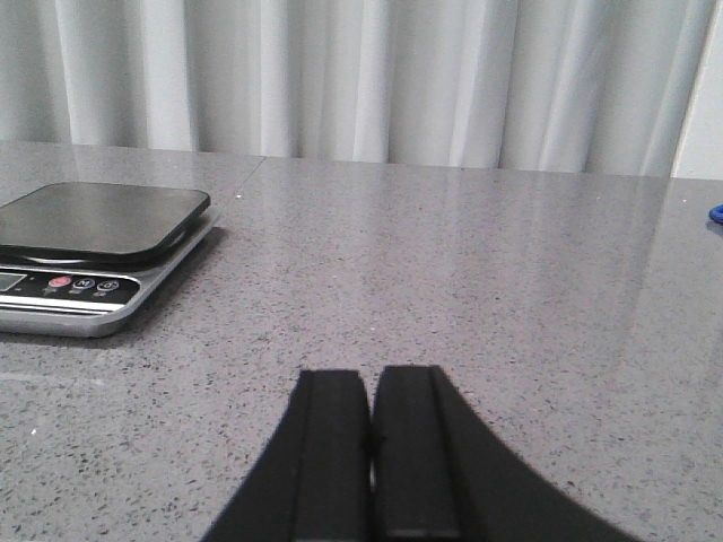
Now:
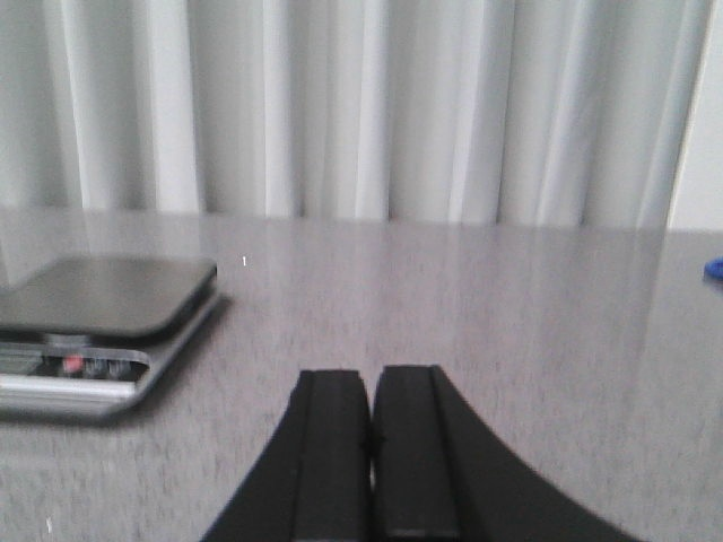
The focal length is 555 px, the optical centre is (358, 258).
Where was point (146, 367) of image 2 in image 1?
[136, 289]
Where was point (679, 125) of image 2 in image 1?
[690, 69]
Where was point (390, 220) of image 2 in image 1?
[389, 163]
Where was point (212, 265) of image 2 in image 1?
[206, 198]
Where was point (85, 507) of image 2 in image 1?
[71, 416]
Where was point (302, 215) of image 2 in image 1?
[298, 155]
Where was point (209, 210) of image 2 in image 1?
[202, 149]
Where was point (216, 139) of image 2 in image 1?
[210, 74]
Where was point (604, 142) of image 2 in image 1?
[612, 85]
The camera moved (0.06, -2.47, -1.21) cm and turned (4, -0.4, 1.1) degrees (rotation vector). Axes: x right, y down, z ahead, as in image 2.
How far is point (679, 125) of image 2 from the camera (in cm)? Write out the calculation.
Match in image 1: (690, 69)
Lens distortion: small
Corrected for the turn = (690, 69) rotated by (-4, 0.4, -1.1) degrees = (685, 104)
Disparity in y = 104 - 125 = -21 px
Pixels from centre = 104 - 258 = -154 px
Depth = (focal length * move down - pixels from centre * move ahead) / disparity = (555 * (-2.47) - (-154) * (-1.21)) / (-21) = (-1370.85 - 186.34) / (-21) = -1557.19 / (-21) = 74.2 cm
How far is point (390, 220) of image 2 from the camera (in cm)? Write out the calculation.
Match in image 1: (389, 163)
Lens distortion: small
Corrected for the turn = (389, 163) rotated by (-4, 0.4, -1.1) degrees = (391, 202)
Disparity in y = 202 - 220 = -18 px
Pixels from centre = 202 - 258 = -56 px
Depth = (focal length * move down - pixels from centre * move ahead) / disparity = (555 * (-2.47) - (-56) * (-1.21)) / (-18) = (-1370.85 - 67.76) / (-18) = -1438.61 / (-18) = 79.9 cm
